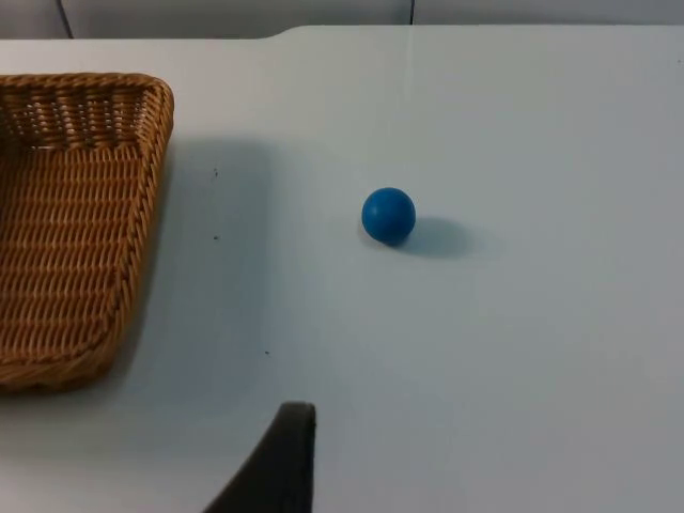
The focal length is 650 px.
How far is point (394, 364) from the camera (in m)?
0.448
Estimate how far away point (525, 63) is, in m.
0.689
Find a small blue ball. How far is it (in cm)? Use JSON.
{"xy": [387, 214], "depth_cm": 49.1}
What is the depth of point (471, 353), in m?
0.454
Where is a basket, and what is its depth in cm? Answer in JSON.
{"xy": [144, 182], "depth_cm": 48.8}
